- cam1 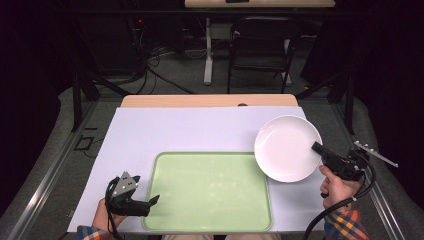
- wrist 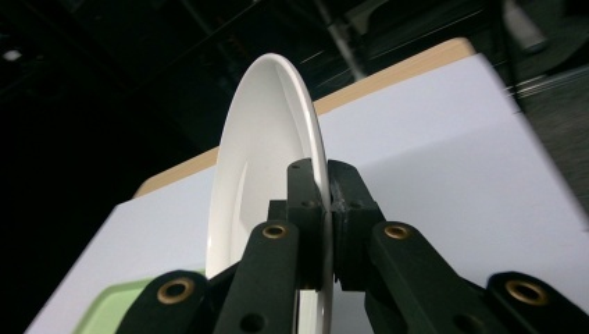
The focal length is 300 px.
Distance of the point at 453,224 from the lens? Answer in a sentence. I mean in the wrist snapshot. The estimated depth of the point at 453,224 from the camera is 23.6 centimeters.
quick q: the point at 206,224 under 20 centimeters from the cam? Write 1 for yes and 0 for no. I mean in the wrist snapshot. 0
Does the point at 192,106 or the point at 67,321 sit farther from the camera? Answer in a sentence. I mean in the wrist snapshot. Of the two, the point at 192,106 and the point at 67,321, the farther is the point at 192,106.
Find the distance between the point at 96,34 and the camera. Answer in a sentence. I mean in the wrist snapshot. The point at 96,34 lies at roughly 119.9 centimeters from the camera.
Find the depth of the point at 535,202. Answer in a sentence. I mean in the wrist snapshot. Seen from the camera, the point at 535,202 lies at a depth of 21.6 centimeters.
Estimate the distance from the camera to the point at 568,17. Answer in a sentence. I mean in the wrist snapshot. The range from the camera to the point at 568,17 is 125.3 centimeters.
